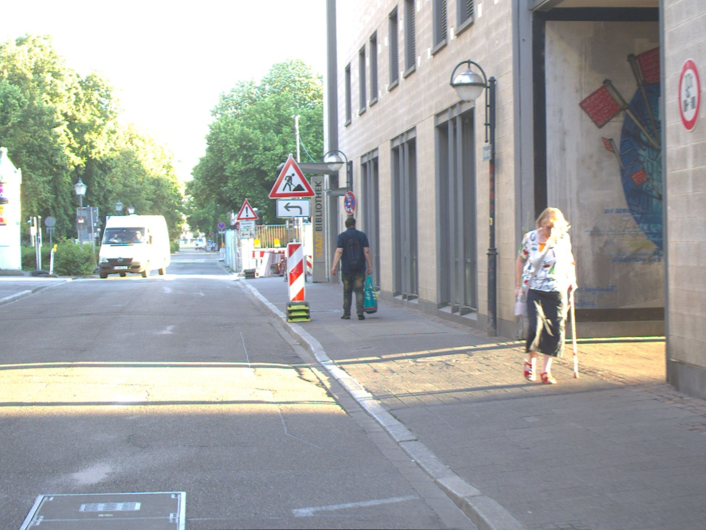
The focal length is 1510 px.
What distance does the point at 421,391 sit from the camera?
14.8m

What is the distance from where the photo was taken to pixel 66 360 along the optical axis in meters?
19.1

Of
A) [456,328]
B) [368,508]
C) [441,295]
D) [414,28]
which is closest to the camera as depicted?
[368,508]

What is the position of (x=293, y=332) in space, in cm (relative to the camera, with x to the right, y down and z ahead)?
(-100, 114, 2555)

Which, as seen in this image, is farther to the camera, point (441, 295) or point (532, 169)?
point (441, 295)

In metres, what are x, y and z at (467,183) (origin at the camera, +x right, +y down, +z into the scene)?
(1.85, -1.31, 24.34)

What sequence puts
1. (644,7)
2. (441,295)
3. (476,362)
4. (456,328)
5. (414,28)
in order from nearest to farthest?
1. (476,362)
2. (644,7)
3. (456,328)
4. (441,295)
5. (414,28)

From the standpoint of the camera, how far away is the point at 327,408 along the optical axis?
1394 centimetres

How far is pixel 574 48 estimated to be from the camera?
19.3 m

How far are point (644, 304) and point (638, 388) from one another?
592cm

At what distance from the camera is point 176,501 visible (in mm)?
8963

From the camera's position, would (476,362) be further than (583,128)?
No

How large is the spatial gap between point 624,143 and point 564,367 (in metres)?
5.89

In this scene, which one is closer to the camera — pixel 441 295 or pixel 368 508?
pixel 368 508

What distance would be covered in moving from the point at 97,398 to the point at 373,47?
24.5 meters

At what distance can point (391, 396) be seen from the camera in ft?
48.0

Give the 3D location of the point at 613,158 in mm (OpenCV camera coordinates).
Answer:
(3328, -1350, 19419)

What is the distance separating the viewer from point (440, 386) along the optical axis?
15.2 metres

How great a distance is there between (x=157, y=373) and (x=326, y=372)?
1986 millimetres

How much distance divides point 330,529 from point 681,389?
20.1 ft

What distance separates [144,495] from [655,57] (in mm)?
12253

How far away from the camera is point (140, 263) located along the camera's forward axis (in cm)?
5852

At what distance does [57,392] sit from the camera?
49.5 feet
